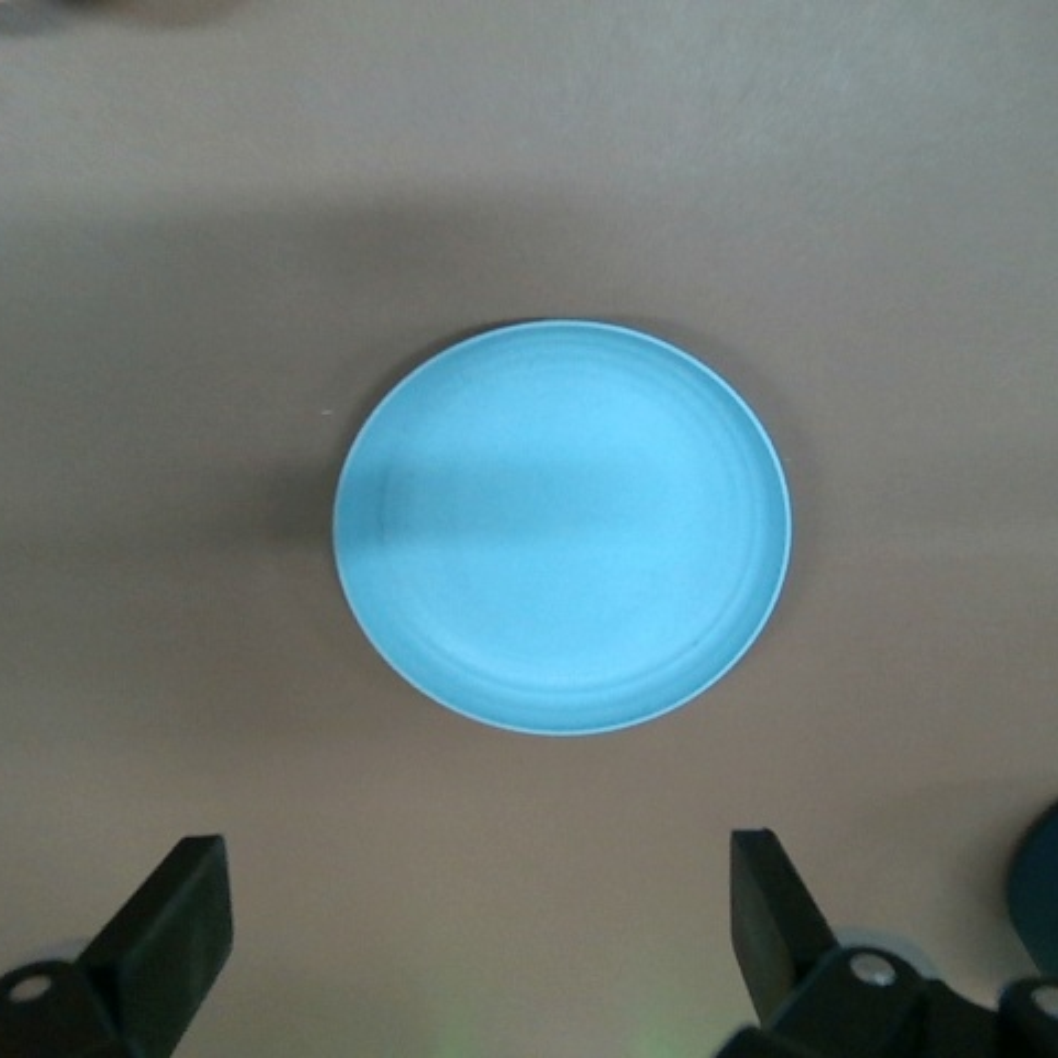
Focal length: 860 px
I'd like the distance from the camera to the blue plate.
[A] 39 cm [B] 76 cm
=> [A] 39 cm
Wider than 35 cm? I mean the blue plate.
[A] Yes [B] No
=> [B] No
